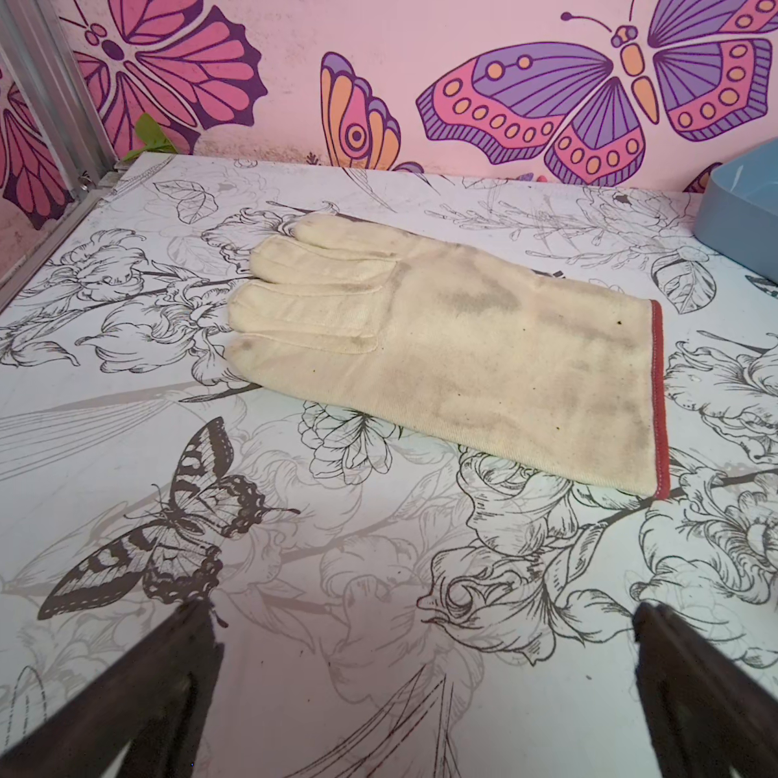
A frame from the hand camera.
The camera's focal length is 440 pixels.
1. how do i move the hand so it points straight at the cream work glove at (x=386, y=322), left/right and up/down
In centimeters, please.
Left by 2.4 centimetres, up by 0.8 centimetres
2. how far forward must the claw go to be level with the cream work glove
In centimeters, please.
16.3 centimetres
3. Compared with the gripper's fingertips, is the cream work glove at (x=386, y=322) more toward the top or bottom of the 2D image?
Top
